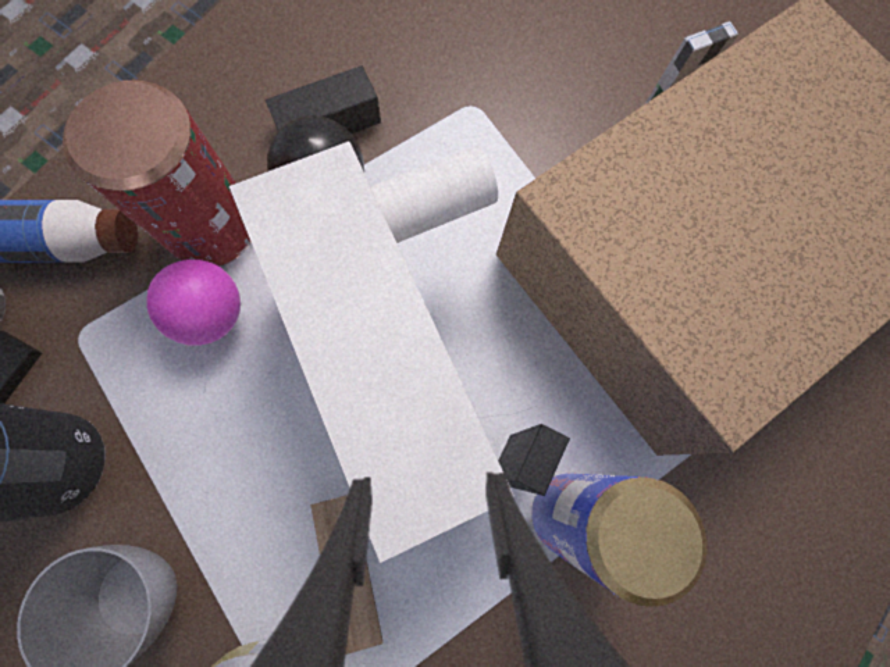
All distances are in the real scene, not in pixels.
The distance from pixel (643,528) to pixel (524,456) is 0.063m.
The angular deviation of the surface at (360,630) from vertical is 90 deg.
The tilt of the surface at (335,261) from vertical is 90 deg.
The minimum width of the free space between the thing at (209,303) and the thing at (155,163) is 0.005m.
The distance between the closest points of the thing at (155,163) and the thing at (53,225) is 0.018m.
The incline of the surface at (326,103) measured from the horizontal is 0 deg.
